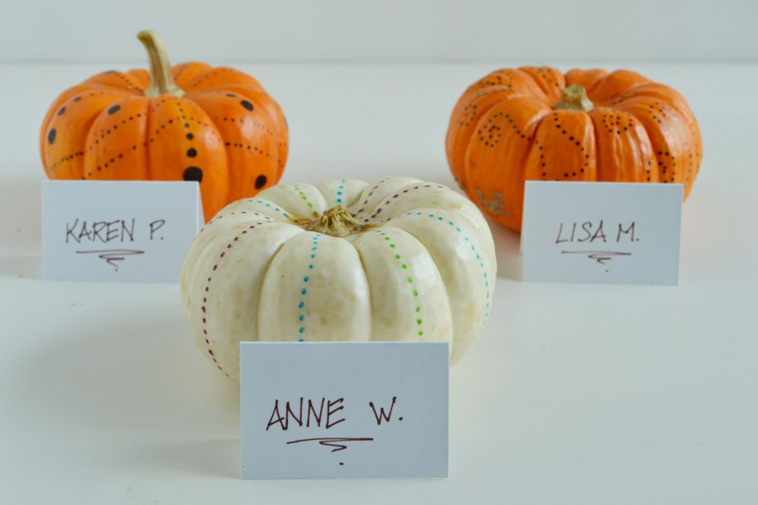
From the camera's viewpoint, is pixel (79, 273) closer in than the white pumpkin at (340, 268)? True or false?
False.
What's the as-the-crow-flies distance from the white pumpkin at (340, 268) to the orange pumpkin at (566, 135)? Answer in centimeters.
Approximately 19.4 centimeters.
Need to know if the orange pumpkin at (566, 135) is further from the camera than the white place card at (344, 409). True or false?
True.
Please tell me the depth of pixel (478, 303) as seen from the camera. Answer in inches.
Approximately 21.0 inches.
